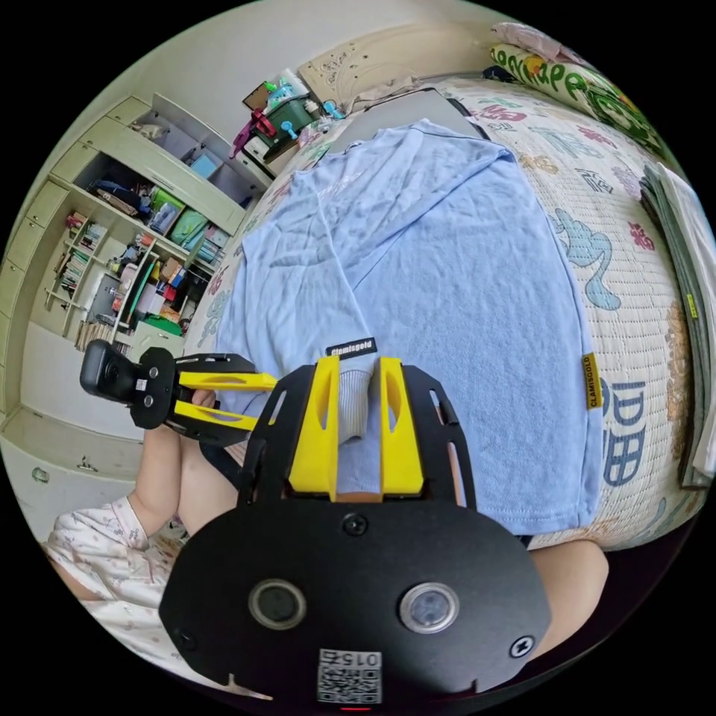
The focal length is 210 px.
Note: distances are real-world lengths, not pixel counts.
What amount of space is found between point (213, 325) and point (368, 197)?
0.778 m

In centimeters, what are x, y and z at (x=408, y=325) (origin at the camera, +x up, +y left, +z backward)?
(6.4, -8.3, -30.4)

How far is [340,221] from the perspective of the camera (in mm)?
446

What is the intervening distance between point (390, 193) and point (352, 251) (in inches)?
7.52

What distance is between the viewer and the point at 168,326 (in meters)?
2.808

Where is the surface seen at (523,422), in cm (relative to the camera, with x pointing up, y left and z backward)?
(-6.3, -19.6, -19.1)

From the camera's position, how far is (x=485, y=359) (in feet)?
0.769

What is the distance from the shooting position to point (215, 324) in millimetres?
778

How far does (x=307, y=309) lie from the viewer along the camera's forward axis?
0.399 m

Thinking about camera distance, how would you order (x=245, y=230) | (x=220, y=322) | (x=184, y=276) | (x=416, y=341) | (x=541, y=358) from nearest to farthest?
(x=541, y=358) → (x=416, y=341) → (x=220, y=322) → (x=245, y=230) → (x=184, y=276)

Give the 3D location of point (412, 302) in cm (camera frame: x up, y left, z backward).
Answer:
(10.2, -9.2, -31.0)

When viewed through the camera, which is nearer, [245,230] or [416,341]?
[416,341]

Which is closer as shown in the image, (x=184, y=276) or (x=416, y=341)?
(x=416, y=341)

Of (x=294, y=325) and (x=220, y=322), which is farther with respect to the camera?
(x=220, y=322)

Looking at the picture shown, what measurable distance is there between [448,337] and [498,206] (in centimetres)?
28.6

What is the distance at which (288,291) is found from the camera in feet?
1.483

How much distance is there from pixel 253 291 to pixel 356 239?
0.346m

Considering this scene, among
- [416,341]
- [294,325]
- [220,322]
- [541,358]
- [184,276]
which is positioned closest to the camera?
[541,358]

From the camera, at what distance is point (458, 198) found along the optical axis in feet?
0.999

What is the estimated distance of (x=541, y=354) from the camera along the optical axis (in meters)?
0.195

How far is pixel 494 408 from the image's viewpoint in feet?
0.703

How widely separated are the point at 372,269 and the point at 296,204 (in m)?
0.573

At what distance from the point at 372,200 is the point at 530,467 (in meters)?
0.585
